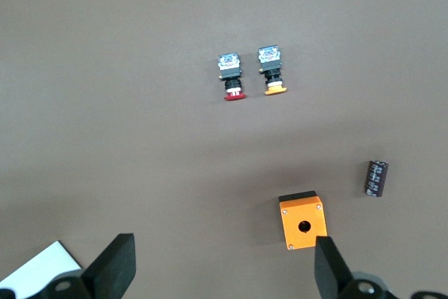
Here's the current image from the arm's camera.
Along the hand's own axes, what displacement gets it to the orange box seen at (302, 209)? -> right: 0.106 metres / down: 0.115 metres / forward: 0.350 metres
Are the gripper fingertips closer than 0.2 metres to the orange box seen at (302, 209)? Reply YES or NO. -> NO
